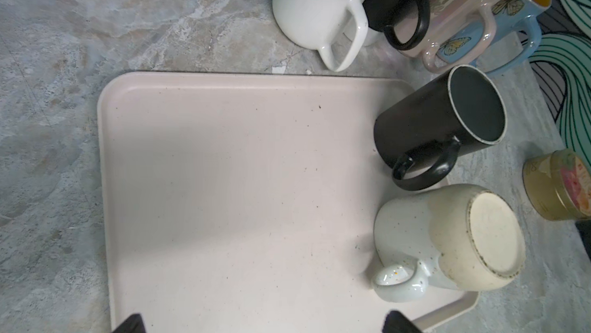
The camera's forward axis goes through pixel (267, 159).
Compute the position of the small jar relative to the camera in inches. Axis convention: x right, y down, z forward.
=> (16.5, 0.7, 15.2)
